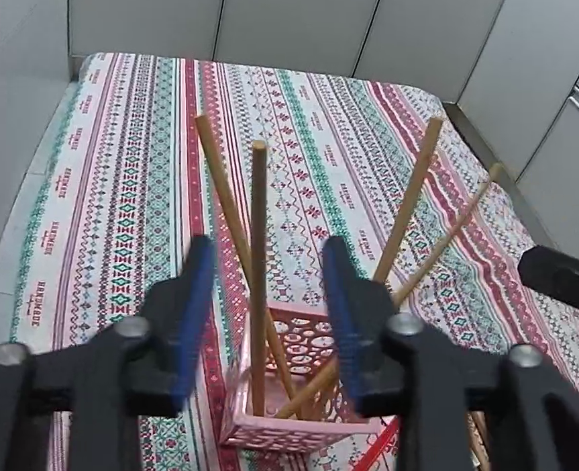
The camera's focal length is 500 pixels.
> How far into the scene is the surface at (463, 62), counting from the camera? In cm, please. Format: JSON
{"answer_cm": 112.5}
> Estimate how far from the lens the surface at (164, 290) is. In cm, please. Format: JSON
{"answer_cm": 8.5}
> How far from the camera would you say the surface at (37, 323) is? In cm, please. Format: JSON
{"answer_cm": 27.5}
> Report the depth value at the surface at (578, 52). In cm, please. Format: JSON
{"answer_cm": 76.0}
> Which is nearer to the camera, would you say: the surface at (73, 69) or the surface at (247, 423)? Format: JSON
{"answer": "surface at (247, 423)"}
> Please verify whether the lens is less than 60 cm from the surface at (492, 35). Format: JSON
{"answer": false}
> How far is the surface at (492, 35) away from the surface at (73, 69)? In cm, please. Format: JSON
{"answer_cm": 120.8}
